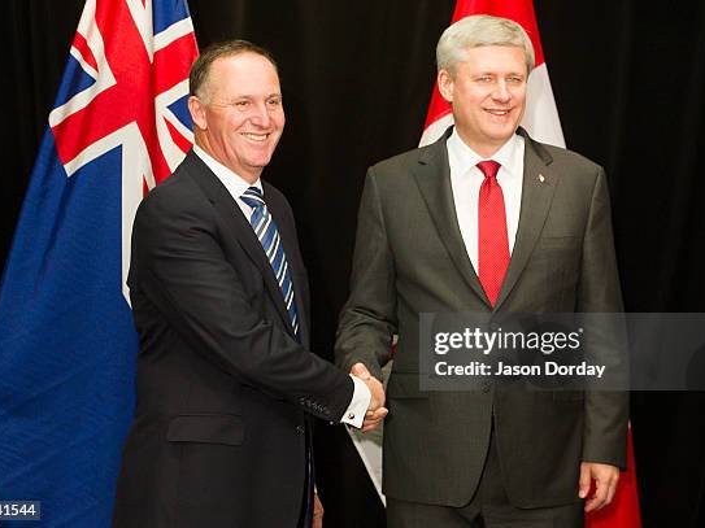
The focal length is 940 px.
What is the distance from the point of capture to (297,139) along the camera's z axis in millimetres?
3398

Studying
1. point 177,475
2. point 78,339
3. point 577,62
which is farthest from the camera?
point 577,62

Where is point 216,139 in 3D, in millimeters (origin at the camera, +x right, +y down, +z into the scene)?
(-332, -304, 2299)

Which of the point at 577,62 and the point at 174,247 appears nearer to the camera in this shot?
the point at 174,247

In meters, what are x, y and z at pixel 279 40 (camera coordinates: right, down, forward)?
(-0.26, -0.80, 3.36)

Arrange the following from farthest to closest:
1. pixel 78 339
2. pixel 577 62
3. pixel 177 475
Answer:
pixel 577 62, pixel 78 339, pixel 177 475

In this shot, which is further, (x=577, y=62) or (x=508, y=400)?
(x=577, y=62)

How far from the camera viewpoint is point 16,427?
289cm

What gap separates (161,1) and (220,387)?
4.84ft

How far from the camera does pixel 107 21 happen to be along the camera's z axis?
2977 mm

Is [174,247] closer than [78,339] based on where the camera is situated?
Yes

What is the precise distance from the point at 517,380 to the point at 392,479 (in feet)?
1.29

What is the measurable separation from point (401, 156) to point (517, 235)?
402 mm

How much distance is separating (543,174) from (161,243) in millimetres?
923

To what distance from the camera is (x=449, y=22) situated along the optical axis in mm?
3388

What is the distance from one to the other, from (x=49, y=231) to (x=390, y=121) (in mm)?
1255

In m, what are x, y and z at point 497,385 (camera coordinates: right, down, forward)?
(0.34, 0.29, 2.24)

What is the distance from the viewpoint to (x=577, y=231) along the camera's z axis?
2.25 metres

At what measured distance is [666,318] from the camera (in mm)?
3566

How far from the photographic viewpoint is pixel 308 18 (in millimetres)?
3363

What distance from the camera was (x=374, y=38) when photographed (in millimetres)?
3387

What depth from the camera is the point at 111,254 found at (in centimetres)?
294

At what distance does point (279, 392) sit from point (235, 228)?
39cm
